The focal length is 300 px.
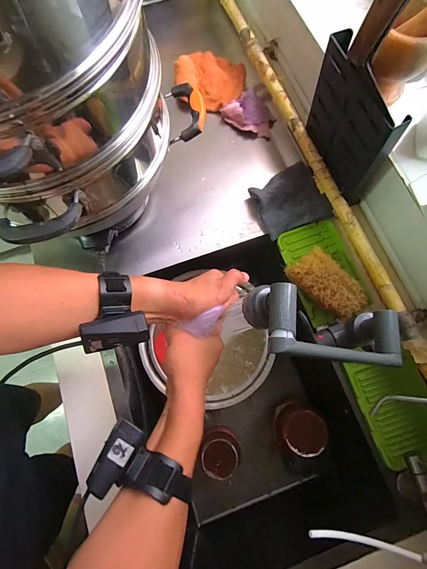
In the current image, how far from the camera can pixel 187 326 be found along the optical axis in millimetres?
404

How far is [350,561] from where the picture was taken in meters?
0.446

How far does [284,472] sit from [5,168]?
745 millimetres

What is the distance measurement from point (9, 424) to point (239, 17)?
1.010 meters

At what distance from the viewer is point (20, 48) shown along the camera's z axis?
0.210 m

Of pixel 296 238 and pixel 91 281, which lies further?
pixel 296 238

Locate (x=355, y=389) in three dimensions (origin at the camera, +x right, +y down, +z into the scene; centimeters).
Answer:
(24.0, 17.8, 50.4)

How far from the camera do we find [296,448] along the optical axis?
547 millimetres

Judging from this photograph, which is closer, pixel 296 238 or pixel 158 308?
pixel 158 308

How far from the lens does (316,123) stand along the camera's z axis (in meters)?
0.522

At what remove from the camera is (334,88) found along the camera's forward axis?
442 millimetres

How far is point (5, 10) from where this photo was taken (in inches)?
7.48

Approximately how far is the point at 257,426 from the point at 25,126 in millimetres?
707

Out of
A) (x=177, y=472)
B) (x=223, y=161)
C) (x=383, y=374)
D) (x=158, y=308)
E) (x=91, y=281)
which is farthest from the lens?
(x=223, y=161)

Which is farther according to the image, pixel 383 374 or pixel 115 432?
pixel 383 374

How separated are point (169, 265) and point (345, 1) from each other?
607 millimetres

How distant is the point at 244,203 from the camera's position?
616 mm

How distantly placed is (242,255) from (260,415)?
393 mm

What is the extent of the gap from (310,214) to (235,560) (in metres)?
0.616

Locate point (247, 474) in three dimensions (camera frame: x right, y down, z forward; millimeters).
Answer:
(77, 429, 675)

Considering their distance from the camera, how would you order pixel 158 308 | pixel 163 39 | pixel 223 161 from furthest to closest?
pixel 163 39 > pixel 223 161 > pixel 158 308

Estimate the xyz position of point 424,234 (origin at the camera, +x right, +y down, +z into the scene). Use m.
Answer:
(0.306, -0.072, 0.436)

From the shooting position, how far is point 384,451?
0.479m
